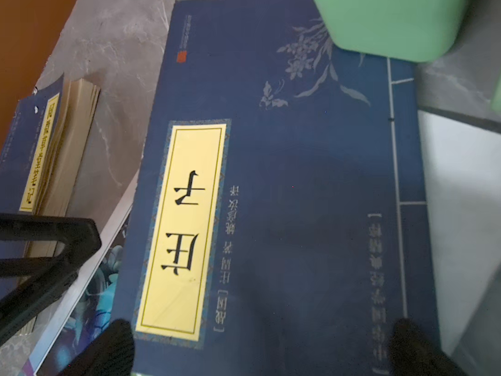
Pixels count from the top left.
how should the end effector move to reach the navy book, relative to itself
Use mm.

12 mm to the right / 3 mm up / 45 mm forward.

